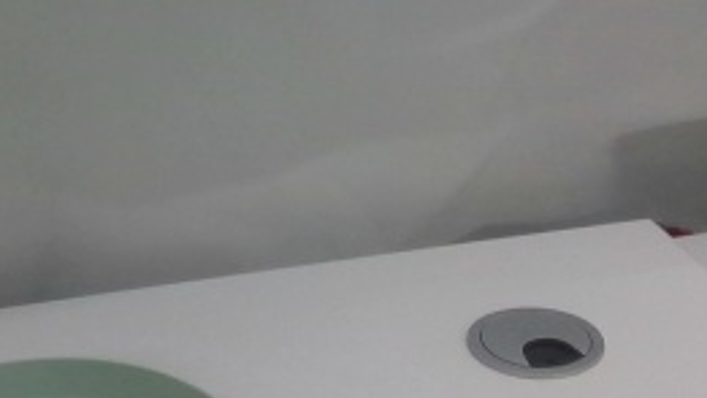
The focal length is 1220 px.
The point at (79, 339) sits 55.9 centimeters from the camera.
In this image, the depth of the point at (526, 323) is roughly 56.5 centimeters.
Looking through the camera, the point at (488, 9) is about 64.1 centimeters away.
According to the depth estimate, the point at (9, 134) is 57.7 centimeters from the camera.
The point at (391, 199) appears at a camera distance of 66.2 centimeters.
